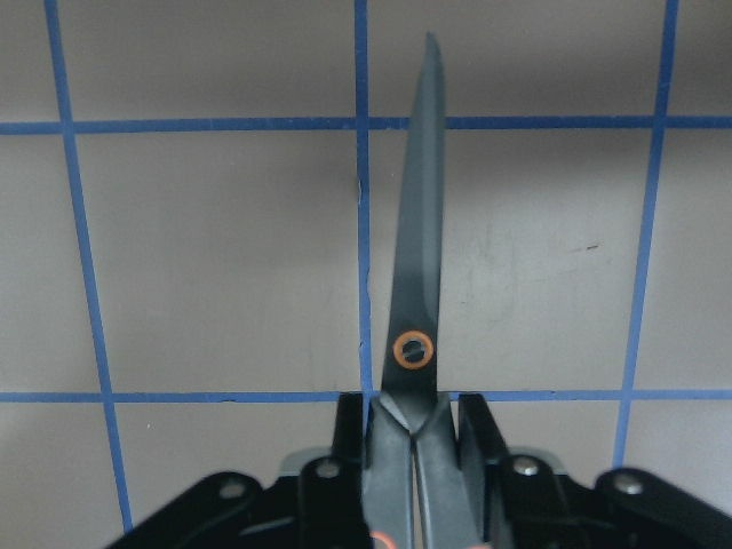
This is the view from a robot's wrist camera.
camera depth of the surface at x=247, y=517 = 4.1 in
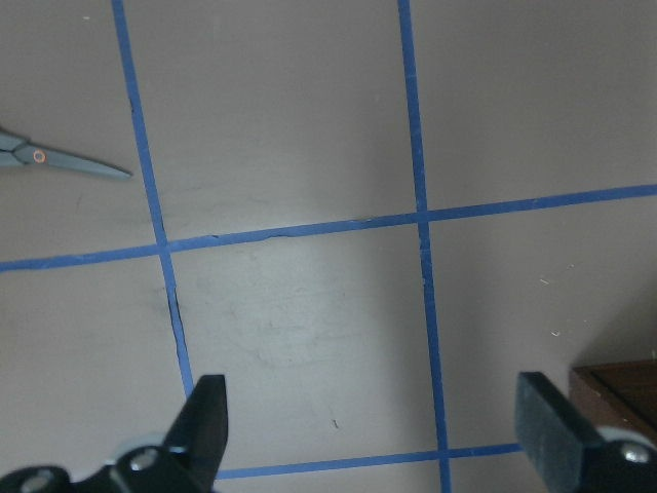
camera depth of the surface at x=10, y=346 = 18.0 in
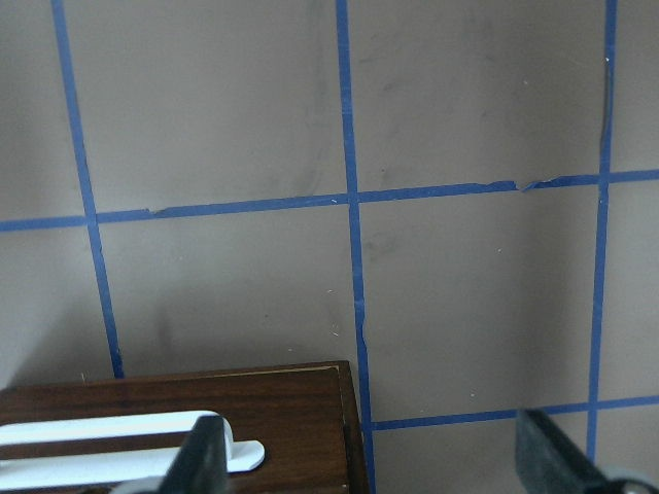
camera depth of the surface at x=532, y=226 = 17.9 in
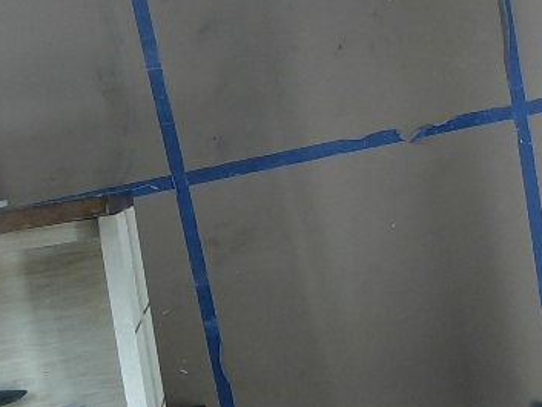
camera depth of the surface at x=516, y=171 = 19.5 in
